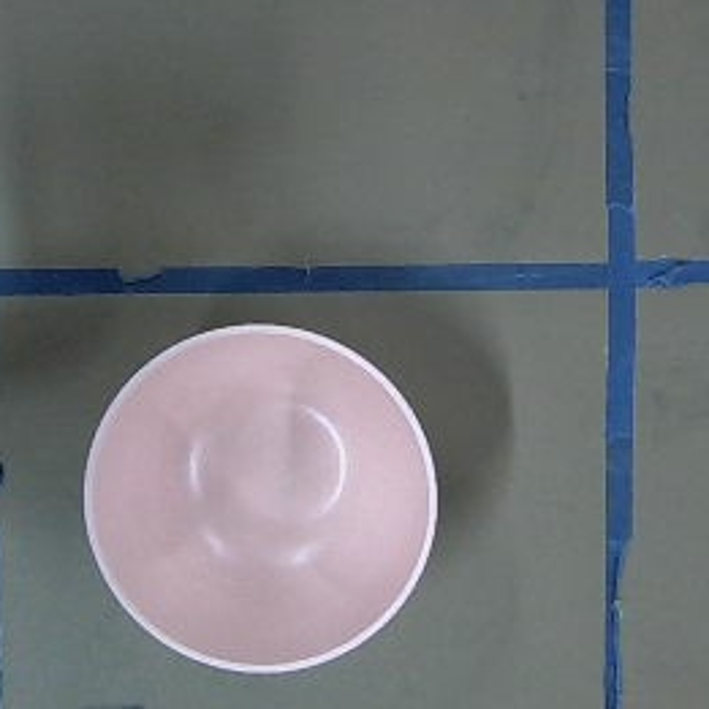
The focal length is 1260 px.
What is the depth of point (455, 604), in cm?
48.1
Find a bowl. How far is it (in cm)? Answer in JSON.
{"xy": [259, 484], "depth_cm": 47.5}
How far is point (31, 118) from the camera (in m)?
0.47
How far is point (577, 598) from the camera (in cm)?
48.0
